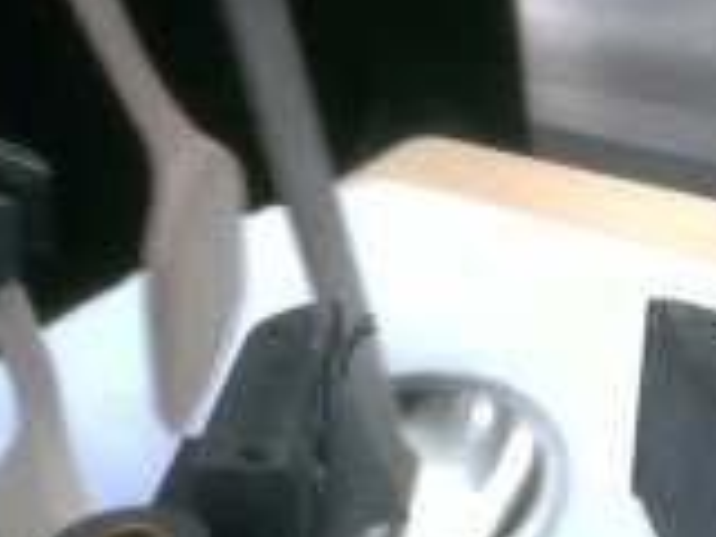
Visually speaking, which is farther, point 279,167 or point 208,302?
point 208,302

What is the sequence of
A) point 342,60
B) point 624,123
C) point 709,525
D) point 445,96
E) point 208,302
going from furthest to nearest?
1. point 624,123
2. point 445,96
3. point 342,60
4. point 208,302
5. point 709,525

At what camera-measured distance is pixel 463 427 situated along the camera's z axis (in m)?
0.432

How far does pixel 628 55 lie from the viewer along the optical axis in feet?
8.036

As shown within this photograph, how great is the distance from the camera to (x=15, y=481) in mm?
261

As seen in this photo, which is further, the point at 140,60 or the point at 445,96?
the point at 445,96

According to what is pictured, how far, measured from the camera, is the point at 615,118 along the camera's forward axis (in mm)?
2218

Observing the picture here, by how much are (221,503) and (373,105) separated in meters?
1.378

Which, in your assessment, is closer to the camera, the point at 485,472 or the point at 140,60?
the point at 140,60

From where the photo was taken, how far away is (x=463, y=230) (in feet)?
1.941

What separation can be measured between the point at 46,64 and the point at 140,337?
1.796 ft

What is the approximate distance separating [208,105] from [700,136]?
1.274 metres

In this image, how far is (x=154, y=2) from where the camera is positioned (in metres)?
1.106

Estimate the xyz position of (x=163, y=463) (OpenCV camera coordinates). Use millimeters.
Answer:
(-92, 93, 466)

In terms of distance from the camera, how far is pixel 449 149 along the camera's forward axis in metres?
0.725

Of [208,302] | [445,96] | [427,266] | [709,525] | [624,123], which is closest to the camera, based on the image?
[709,525]

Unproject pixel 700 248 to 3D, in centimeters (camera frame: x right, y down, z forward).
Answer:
(19.7, -1.1, 55.1)

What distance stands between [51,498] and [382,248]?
1.182 ft

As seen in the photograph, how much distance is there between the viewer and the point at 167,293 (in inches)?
13.47

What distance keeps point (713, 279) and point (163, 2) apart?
0.793 m

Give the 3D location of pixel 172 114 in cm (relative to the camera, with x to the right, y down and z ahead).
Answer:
(-6.4, -5.3, 34.5)

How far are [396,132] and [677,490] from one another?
1.396m

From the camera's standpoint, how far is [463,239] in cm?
58.1
